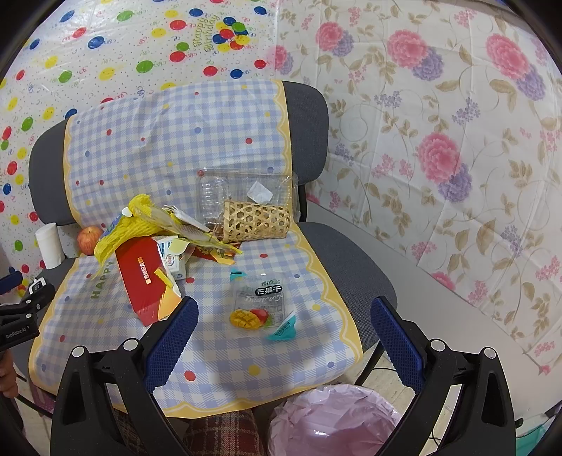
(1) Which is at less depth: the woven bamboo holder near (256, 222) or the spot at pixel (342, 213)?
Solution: woven bamboo holder near (256, 222)
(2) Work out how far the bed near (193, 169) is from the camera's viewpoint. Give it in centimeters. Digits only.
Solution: Not visible.
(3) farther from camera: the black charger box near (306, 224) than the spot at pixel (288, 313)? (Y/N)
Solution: No black charger box visible.
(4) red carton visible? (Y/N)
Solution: Y.
